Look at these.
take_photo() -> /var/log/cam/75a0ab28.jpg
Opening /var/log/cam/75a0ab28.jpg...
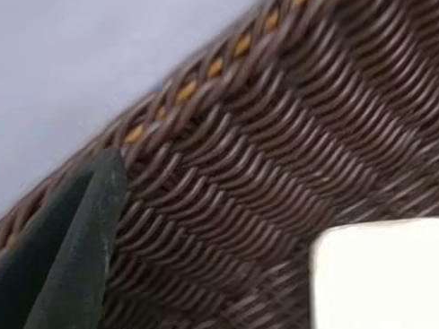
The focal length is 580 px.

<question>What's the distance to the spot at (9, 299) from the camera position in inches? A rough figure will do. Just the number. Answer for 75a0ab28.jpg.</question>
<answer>4</answer>
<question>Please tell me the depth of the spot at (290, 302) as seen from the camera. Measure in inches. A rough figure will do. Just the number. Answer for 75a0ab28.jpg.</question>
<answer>9</answer>
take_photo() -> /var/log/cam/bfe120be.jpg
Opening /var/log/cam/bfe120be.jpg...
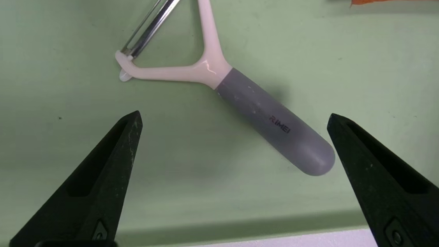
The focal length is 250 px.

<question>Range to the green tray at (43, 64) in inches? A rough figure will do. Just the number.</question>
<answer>6</answer>
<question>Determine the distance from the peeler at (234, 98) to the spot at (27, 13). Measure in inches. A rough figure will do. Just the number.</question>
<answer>5</answer>
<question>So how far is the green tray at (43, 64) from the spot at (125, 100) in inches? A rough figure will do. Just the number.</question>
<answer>2</answer>
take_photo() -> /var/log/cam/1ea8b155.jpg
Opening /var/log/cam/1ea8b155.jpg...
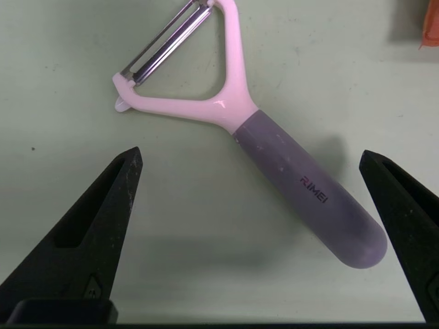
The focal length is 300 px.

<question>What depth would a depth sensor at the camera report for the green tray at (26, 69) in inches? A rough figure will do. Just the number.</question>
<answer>6</answer>
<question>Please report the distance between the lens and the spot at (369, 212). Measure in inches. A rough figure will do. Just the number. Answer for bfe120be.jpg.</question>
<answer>4</answer>
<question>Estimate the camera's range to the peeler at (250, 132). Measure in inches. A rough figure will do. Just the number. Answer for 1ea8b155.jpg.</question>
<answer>5</answer>
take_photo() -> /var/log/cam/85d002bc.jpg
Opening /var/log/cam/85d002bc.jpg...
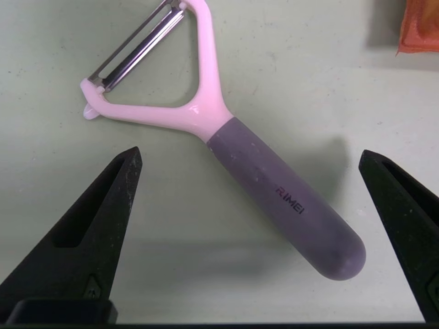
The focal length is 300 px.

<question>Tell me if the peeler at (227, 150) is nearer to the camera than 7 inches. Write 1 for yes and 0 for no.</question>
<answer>1</answer>
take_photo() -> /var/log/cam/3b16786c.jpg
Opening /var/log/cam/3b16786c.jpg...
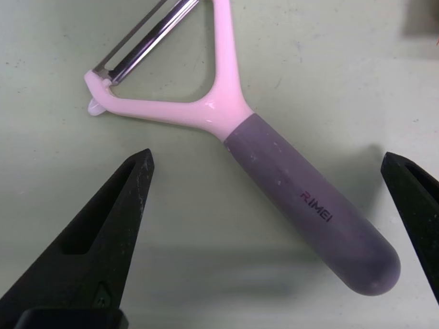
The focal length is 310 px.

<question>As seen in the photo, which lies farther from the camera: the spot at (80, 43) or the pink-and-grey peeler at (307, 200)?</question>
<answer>spot at (80, 43)</answer>
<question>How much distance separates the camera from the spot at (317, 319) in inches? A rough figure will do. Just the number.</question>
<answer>5</answer>
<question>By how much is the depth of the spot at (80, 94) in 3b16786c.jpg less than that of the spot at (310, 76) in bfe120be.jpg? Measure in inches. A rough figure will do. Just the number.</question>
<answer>1</answer>
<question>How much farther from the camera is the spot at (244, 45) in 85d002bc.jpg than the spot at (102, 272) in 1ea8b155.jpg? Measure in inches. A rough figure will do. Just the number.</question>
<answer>2</answer>
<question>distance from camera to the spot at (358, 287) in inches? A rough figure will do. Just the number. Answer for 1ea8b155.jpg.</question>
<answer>6</answer>
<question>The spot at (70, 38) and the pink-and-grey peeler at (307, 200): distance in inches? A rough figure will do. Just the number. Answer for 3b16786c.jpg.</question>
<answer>5</answer>
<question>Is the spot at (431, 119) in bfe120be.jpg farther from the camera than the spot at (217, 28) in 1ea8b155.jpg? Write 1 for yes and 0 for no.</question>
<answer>1</answer>
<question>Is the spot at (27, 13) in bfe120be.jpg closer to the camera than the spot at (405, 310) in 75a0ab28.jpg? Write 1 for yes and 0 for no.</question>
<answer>1</answer>
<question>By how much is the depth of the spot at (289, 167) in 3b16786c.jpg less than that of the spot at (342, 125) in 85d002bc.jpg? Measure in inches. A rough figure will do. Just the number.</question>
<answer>1</answer>
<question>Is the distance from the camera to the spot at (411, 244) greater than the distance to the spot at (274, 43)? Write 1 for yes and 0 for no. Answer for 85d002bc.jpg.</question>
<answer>0</answer>
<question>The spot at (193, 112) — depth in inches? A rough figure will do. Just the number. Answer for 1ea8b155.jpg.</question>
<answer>5</answer>
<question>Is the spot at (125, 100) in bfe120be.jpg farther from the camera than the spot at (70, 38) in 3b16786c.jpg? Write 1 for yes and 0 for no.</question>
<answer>1</answer>
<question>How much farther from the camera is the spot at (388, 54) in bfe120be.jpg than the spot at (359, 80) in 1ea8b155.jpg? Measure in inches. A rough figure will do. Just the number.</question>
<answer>1</answer>
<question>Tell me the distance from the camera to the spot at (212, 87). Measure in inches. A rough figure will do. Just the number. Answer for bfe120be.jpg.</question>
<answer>6</answer>
